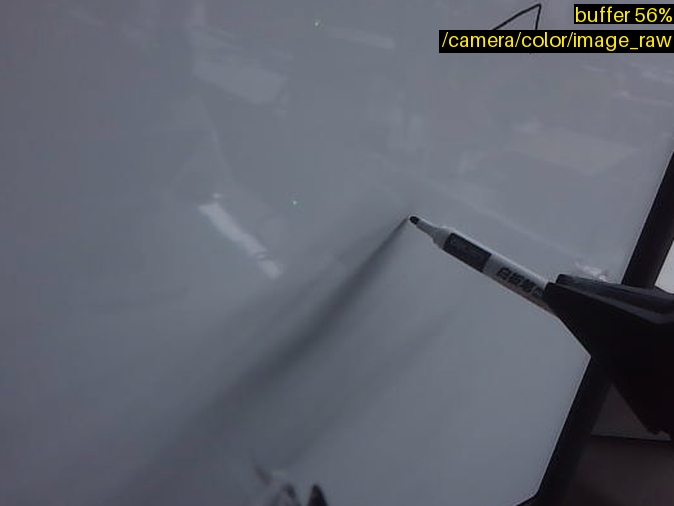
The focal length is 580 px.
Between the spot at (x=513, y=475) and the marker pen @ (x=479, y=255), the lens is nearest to the marker pen @ (x=479, y=255).
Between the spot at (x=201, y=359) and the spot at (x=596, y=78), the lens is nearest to the spot at (x=201, y=359).
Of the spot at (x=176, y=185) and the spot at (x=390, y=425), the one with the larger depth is the spot at (x=390, y=425).
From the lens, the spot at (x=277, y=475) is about 0.406 m away.
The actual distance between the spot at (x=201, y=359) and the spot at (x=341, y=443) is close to 0.159 m.
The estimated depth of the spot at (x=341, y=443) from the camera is 0.433 m.
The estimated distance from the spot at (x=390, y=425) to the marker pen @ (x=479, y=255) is 0.191 m.
